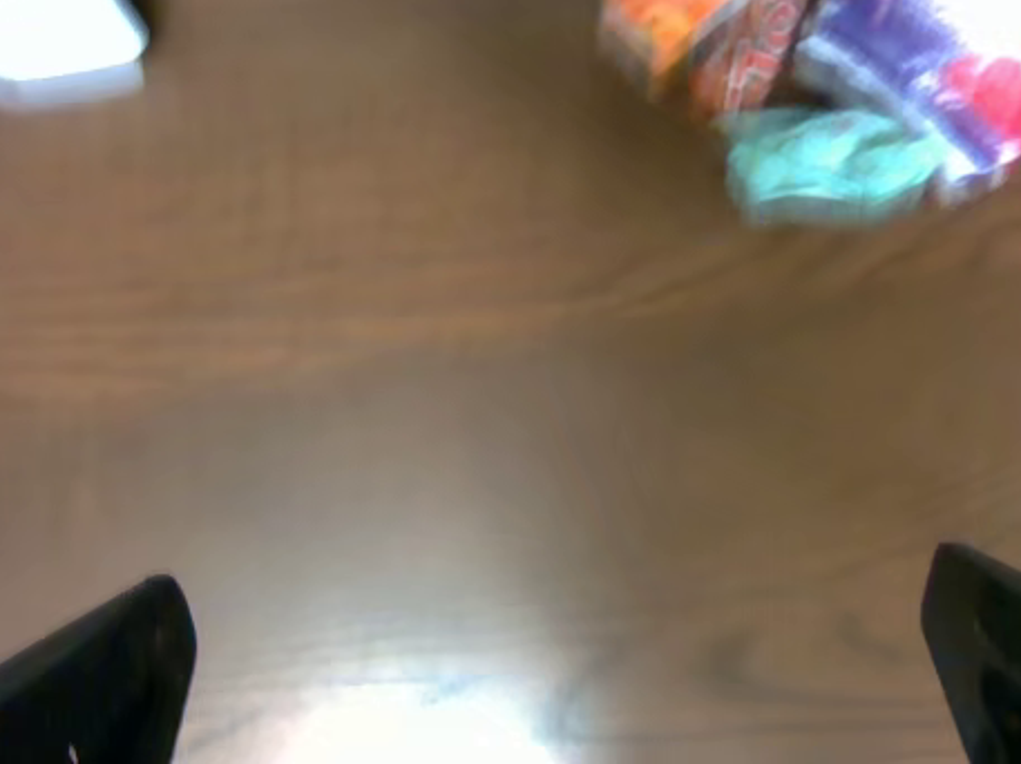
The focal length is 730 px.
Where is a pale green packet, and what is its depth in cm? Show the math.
Location: (836, 168)
Edge pixels: (729, 166), (939, 166)
Span in the image = 939 - 729 = 210 px
Physical span ≈ 11.2 cm
Depth = focal length * physical span / span in the image = 730 * 11.2 / 210 = 38.9 cm
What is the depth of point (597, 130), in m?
0.435
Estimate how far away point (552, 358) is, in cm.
41.0
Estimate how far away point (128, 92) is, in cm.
42.5
